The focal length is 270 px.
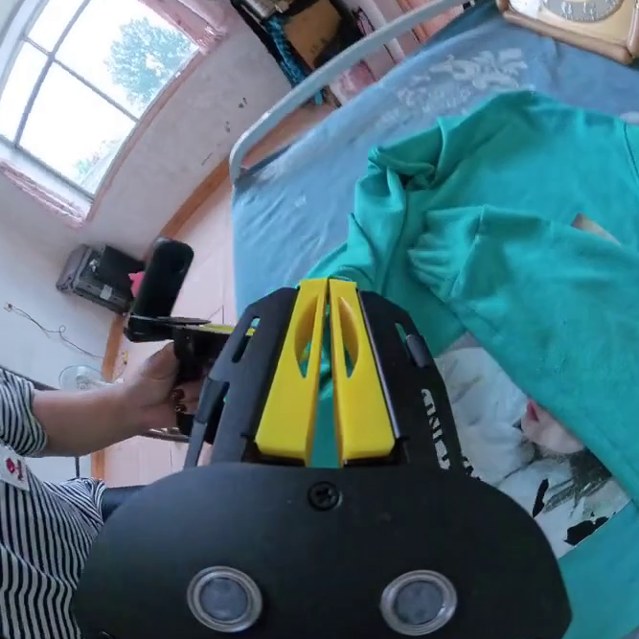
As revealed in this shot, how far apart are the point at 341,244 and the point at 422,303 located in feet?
0.416

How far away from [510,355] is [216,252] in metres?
1.972

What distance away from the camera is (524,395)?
173mm

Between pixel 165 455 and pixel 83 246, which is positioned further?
pixel 83 246

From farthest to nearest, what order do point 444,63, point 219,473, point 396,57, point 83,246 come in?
point 83,246
point 396,57
point 444,63
point 219,473

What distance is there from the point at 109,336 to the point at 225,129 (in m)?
2.871

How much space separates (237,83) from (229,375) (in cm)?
265.5

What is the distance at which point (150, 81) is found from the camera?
154.1 cm

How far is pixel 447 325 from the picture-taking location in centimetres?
23.0

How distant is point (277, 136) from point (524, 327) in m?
2.312

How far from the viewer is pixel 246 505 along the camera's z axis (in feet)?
0.151

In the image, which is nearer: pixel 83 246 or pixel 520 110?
pixel 520 110

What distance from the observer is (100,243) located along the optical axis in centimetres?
256.4

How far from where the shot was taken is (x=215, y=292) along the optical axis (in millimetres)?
1638

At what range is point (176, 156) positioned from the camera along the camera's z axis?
2.086m

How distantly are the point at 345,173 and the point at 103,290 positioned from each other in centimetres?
352.5

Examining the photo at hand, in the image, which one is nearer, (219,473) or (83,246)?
(219,473)

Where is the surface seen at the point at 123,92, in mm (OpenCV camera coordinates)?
(-1926, -2089, 1527)

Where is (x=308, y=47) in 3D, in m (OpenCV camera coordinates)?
(-0.082, -1.705, 1.131)

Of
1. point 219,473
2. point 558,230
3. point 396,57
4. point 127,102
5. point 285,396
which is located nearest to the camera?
point 219,473

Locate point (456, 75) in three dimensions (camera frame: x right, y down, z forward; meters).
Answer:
(0.249, -0.427, 0.309)

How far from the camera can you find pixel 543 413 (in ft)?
0.522

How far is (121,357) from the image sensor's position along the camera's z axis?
2580 millimetres
